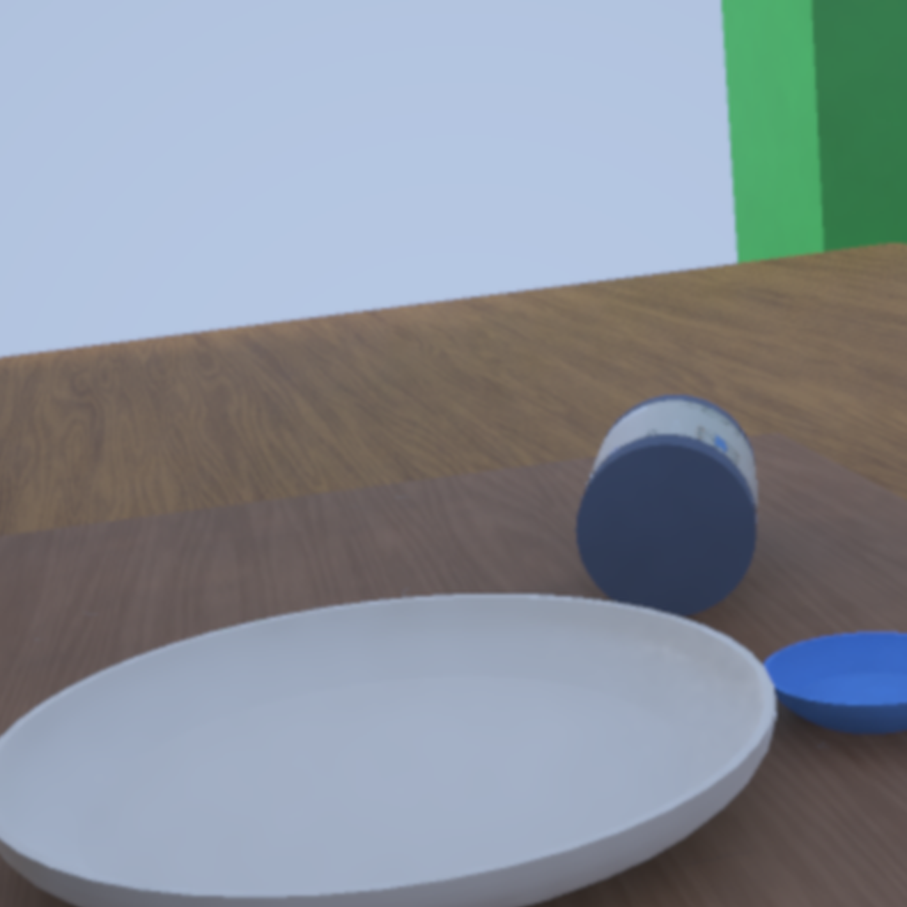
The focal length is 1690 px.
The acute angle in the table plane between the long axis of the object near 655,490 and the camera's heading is 11 degrees.
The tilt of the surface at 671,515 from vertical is 0 degrees.
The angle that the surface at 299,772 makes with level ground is 0 degrees.
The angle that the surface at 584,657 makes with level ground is 31 degrees.
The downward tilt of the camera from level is 12 degrees.
